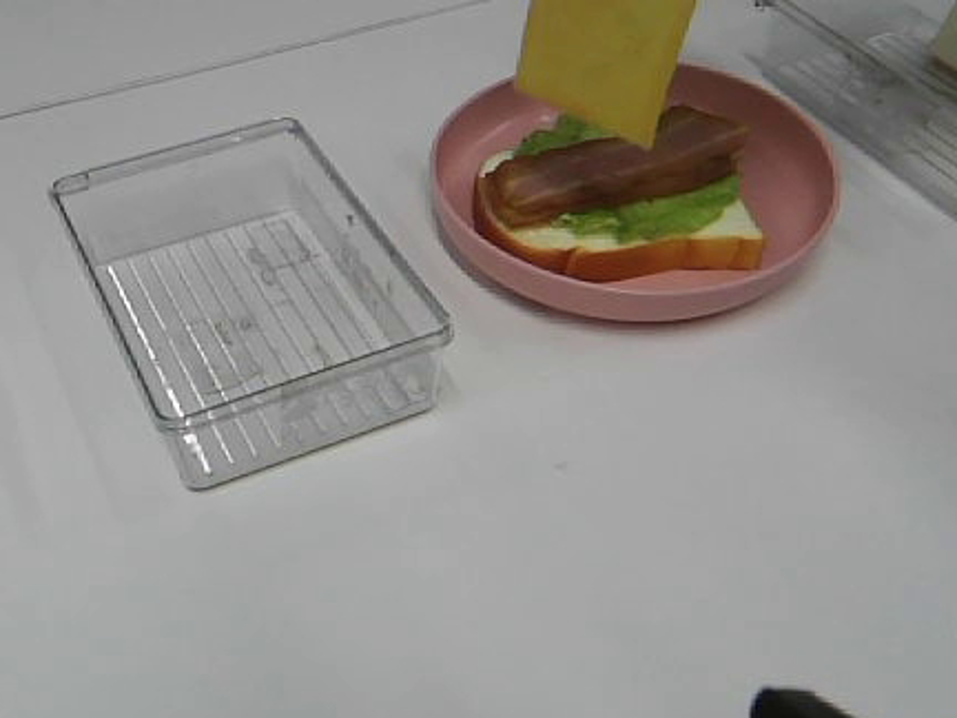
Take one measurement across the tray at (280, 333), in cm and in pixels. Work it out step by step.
Real size ≈ 13.6 cm
Opposite edges: (123, 348), (380, 232)
Size in the image = √((380 − 123)² + (348 − 232)²) = 282 px
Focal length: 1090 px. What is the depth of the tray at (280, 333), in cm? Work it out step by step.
Depth = focal length × real size ÷ size in the image = 1090 × 13.6 ÷ 282 = 52.6 cm
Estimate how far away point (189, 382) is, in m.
0.517
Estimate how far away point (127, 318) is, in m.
0.548
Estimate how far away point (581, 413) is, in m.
0.497
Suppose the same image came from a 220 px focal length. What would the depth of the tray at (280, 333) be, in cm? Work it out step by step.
Depth = focal length × real size ÷ size in the image = 220 × 13.6 ÷ 282 = 10.6 cm
